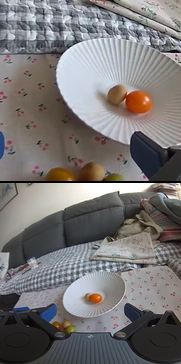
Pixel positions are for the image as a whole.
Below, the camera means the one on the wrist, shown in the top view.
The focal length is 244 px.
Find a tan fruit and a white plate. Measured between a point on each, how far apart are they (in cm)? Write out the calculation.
Tan fruit: at (116, 94), depth ≈ 33.3 cm
White plate: at (104, 60), depth ≈ 38.2 cm
Gap across the image ≈ 5.0 cm
Depth gap = 38.2 - 33.3 = 4.9 cm
Straight-line distance = sqrt(gap across the image^2 + depth gap^2) = sqrt(5.0^2 + 4.9^2) = 7.0 cm
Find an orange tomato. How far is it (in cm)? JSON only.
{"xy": [137, 101], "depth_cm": 32.0}
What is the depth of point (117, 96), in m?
0.33
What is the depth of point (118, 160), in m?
0.28
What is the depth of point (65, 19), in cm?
42.3
